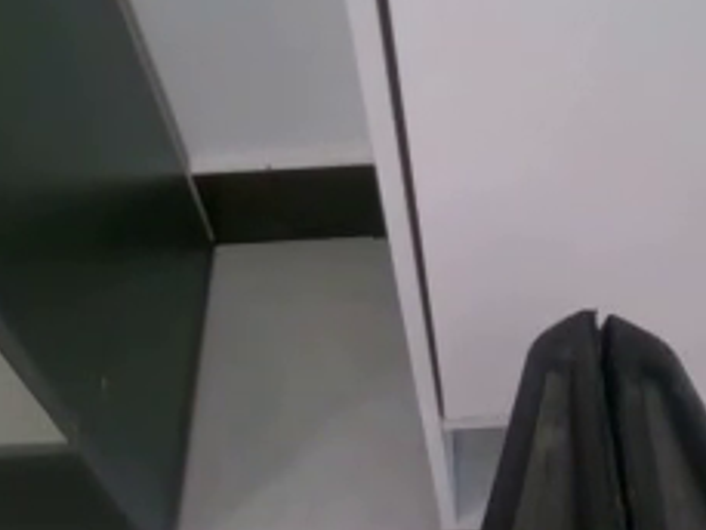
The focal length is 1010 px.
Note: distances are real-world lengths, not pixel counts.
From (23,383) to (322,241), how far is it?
0.344 m

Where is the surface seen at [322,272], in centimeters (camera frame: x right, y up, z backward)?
(-2.2, -0.8, -80.7)

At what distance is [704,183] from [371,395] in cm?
37.0

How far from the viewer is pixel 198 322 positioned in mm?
764

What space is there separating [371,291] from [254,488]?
7.18 inches

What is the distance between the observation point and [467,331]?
479 mm

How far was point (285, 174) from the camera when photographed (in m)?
0.781

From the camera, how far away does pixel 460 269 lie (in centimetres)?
44.7

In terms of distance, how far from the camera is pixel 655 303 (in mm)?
460

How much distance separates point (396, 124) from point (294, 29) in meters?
0.323

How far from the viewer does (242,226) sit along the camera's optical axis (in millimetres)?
821

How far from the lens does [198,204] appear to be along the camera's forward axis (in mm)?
795

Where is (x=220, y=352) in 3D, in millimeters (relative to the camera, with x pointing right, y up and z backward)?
(-95, -66, -767)

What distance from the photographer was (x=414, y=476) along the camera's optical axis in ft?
2.236

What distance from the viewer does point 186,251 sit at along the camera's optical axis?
2.484ft

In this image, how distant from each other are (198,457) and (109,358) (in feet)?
0.469

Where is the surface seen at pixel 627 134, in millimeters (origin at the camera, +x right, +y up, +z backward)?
(105, 50, -388)

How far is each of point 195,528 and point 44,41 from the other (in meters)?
0.311
